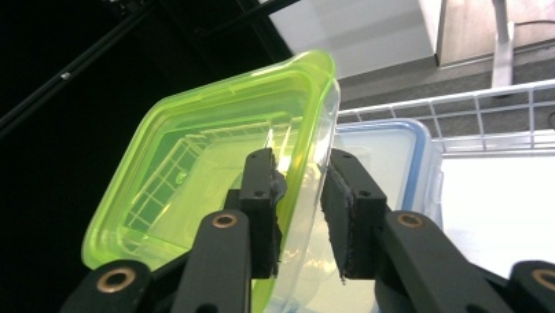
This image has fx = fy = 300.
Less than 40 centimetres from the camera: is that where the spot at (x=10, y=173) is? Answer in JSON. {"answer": false}
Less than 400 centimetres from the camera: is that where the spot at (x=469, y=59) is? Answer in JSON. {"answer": true}
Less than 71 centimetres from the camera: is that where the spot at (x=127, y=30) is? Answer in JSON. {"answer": false}
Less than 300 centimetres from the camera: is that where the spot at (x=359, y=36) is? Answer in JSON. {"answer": true}
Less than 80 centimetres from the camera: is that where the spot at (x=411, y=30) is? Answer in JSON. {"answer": false}
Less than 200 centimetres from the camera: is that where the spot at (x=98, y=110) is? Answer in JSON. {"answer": true}
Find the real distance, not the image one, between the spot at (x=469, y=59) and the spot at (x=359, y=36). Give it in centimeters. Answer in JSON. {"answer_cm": 55.7}
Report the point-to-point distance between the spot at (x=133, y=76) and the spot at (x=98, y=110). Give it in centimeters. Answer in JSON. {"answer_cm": 19.5}
